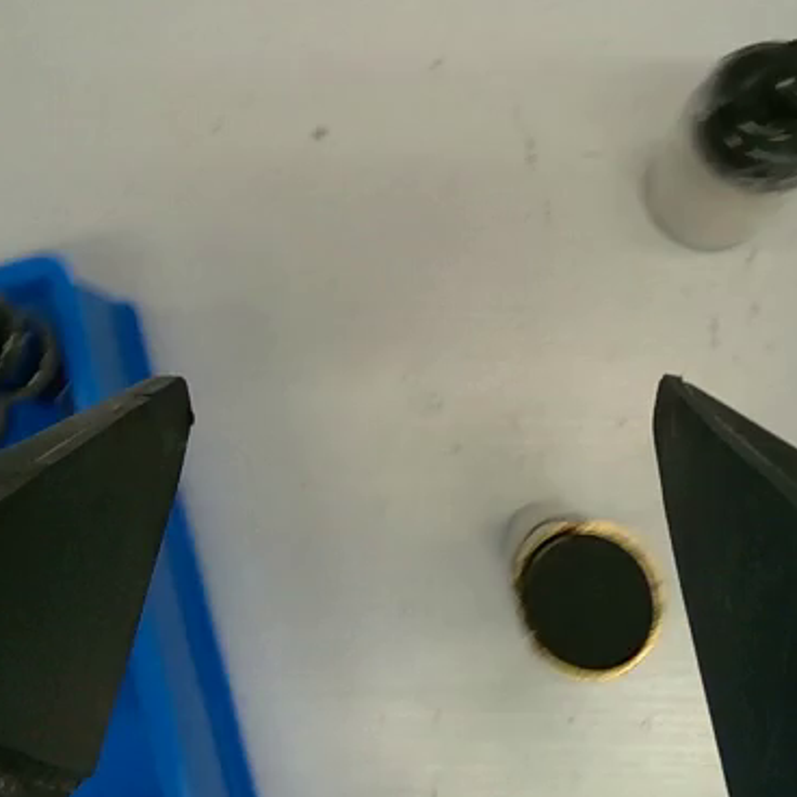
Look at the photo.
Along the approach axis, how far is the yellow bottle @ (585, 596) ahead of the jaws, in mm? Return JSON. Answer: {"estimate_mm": 8}
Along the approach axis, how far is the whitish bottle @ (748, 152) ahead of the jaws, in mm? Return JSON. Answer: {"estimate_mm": 179}
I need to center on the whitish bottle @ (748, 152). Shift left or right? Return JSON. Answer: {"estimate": "right"}
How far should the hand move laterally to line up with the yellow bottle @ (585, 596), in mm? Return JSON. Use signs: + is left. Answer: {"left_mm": -44}
